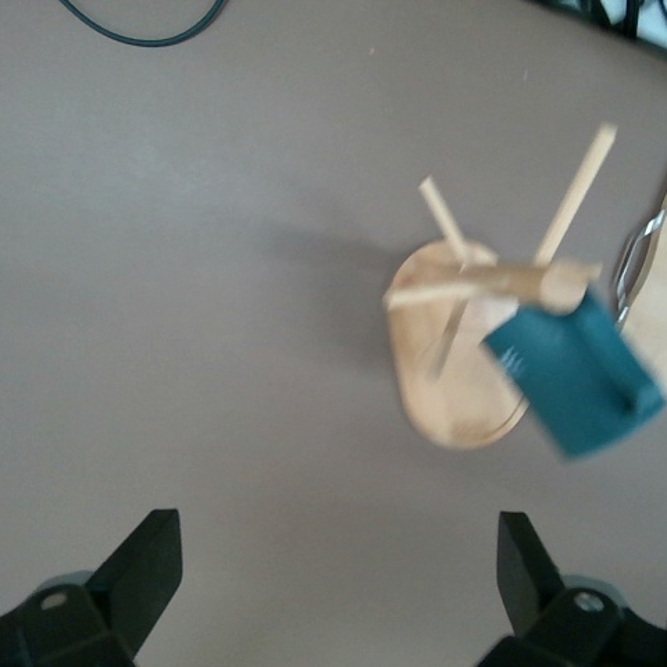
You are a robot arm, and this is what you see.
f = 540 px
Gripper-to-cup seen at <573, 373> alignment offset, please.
5.1 inches to the right / 1.1 inches up.
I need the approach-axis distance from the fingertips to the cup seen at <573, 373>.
6.2 inches.
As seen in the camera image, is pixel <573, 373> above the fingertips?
Yes.
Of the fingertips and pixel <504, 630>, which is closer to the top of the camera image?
The fingertips.
